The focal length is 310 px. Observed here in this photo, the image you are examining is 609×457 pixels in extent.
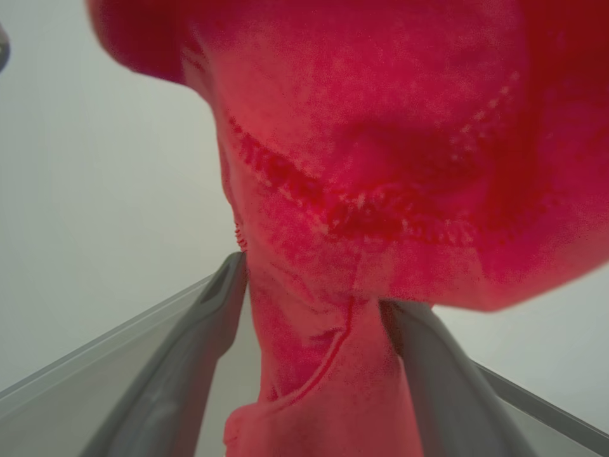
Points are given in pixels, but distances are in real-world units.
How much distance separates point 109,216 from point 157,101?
23.9 cm

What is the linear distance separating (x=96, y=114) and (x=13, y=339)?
1.410 ft

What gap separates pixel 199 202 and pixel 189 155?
10.5 cm

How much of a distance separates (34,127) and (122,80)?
157 mm

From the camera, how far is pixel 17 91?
45.9cm

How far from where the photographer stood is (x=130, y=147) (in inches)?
24.24

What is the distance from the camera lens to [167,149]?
2.164ft

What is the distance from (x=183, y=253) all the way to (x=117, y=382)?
307 millimetres

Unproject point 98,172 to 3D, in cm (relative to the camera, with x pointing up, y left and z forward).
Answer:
(10.2, 37.8, 59.2)

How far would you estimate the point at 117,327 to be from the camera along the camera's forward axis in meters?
0.698

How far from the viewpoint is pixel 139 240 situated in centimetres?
67.6

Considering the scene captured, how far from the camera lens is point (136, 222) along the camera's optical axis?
0.660 metres

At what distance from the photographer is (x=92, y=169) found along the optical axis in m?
0.585

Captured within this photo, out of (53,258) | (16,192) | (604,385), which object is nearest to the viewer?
(604,385)

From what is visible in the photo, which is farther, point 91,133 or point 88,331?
point 88,331

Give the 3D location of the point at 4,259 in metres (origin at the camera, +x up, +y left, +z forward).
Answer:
(-0.050, 0.493, 0.515)

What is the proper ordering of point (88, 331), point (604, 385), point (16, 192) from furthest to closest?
1. point (88, 331)
2. point (16, 192)
3. point (604, 385)

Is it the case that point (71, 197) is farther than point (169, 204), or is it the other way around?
point (169, 204)

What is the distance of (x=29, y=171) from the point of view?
20.43 inches

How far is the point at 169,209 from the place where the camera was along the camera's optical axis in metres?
0.698

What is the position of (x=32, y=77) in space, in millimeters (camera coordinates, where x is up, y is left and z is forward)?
(219, 394, 467)

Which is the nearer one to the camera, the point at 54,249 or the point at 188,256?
the point at 54,249

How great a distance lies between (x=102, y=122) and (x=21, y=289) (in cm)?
33.1
